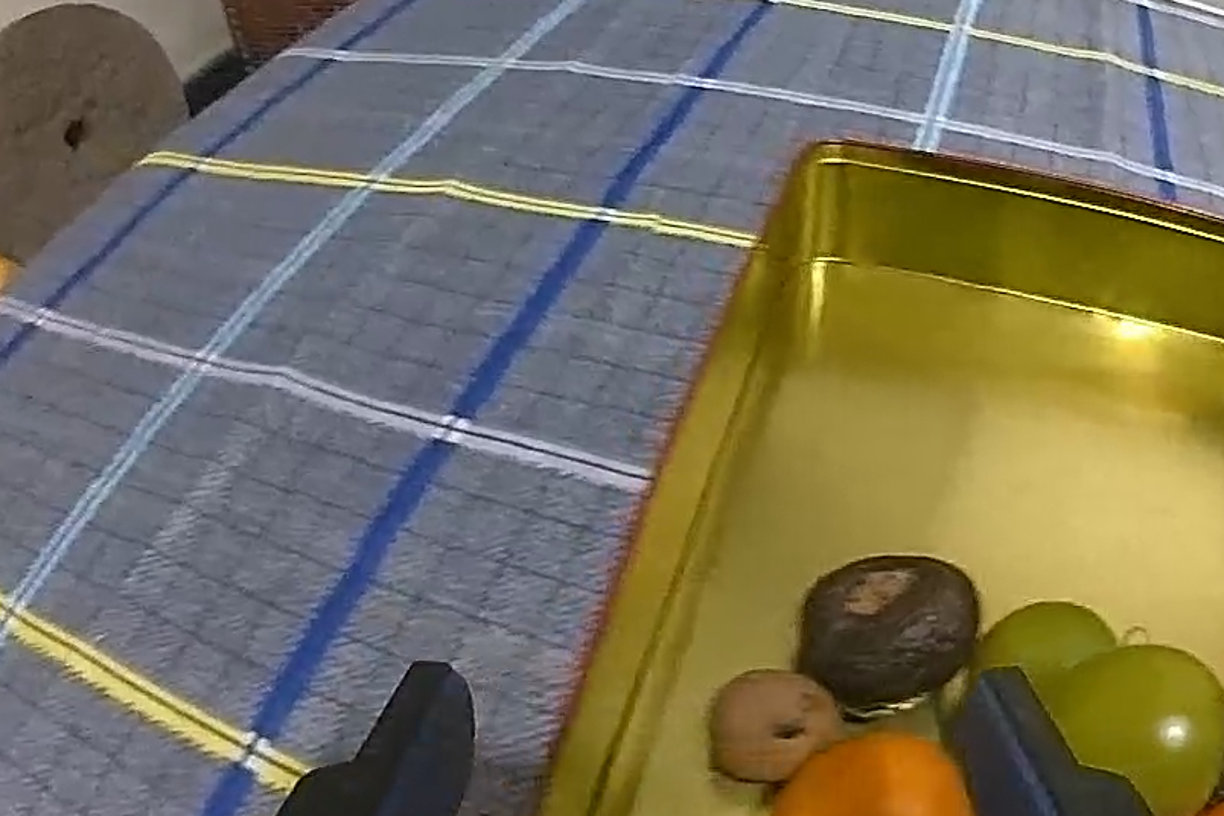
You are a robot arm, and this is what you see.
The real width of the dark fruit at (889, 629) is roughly 0.037 meters.
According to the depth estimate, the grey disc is 1.176 meters from the camera.
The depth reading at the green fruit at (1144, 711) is 0.139 meters.
